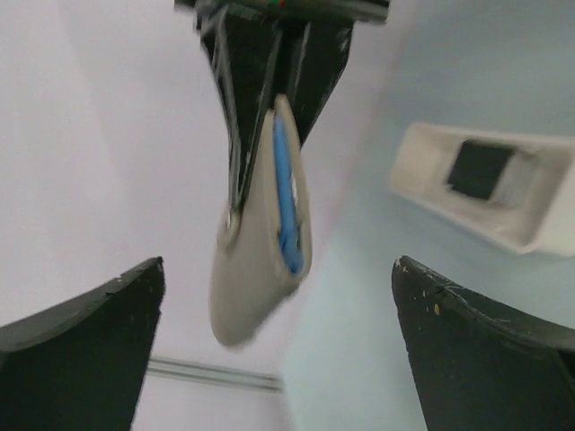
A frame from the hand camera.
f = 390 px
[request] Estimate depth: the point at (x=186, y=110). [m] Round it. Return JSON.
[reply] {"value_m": 0.72}
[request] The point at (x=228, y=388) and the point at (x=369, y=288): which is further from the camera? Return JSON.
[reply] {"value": "point at (x=228, y=388)"}
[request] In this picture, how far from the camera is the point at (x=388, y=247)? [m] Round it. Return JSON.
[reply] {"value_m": 0.63}
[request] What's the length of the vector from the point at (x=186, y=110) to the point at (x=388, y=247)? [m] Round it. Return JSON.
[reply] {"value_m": 0.44}
